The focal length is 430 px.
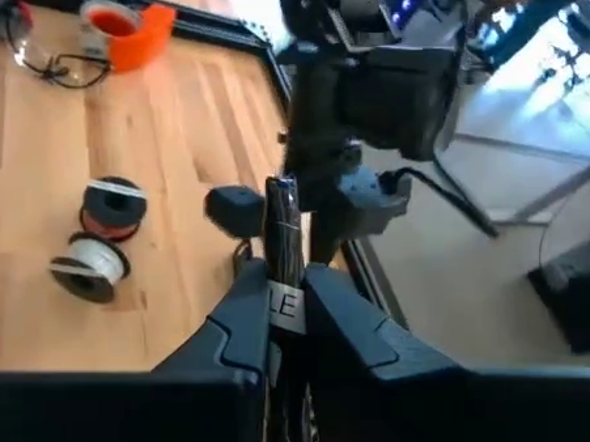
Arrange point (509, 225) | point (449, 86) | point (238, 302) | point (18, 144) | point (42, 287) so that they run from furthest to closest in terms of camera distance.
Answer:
point (509, 225) > point (18, 144) > point (42, 287) > point (449, 86) > point (238, 302)

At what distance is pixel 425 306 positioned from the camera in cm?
217.2

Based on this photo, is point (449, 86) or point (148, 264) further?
point (148, 264)

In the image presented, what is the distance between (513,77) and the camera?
169.44 inches

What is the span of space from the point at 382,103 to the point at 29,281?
0.354m

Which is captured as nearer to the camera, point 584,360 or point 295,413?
point 295,413

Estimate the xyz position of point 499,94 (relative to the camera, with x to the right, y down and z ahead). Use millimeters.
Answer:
(1806, -1127, 3951)

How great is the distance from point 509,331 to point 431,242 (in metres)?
0.615

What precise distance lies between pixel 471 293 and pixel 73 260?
2358 mm

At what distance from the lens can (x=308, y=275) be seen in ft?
0.321

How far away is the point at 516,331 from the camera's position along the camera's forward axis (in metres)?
2.421

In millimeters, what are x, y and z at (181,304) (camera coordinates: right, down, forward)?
(-123, 89, 451)

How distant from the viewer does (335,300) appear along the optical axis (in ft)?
0.274

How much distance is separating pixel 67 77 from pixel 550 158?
405.0 cm

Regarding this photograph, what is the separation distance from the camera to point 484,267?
2604 mm

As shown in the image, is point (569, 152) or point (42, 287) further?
point (569, 152)

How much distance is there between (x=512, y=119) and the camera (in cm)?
376.0

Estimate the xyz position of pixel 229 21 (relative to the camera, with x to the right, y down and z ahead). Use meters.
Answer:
(-0.122, -0.368, 0.772)

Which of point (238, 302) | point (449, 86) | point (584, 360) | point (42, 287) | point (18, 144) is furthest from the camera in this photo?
point (584, 360)

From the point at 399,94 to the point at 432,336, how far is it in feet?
6.460

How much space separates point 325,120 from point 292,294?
27.2cm

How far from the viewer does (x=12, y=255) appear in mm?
387

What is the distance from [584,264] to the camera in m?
2.584
